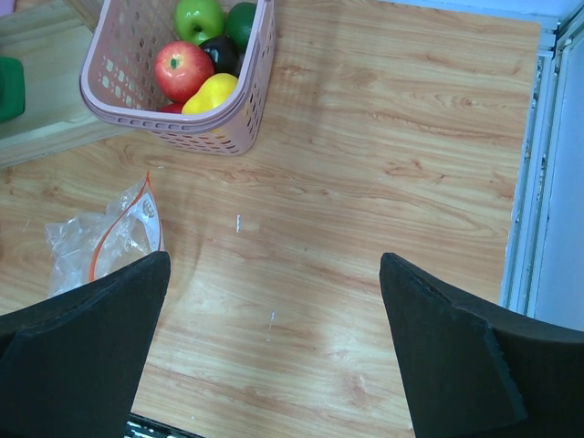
Depth reading at the metal rail @ (529, 183)? No need to be exact.
510 mm
Depth to the surface at (229, 248), please. No need to be exact.
525 mm
Tell me the distance between the camera and the surface at (380, 189). No need to be exact.
519 mm
How far is the surface at (335, 123) to the metal rail @ (529, 183)? No need to be exact.
296 mm
Between the surface at (318, 298) and the surface at (417, 166), what's the distance? No need to be exact.
241 mm
From this vantage point, how far off is the surface at (417, 166)? No need to be exact.
520 mm
